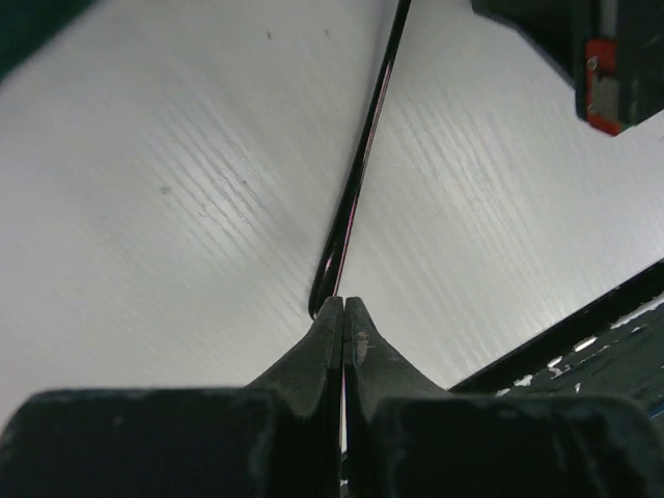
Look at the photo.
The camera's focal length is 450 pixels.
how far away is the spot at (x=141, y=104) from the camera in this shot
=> Its depth is about 16.6 cm.
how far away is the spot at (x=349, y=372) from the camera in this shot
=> Its depth is about 8.6 cm.
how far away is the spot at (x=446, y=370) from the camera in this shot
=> Its depth is about 21.2 cm.
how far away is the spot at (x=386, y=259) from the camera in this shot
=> Its depth is about 19.1 cm.
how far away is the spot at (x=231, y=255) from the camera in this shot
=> Its depth is about 18.7 cm.
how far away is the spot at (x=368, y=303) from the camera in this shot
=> Its depth is about 19.8 cm.
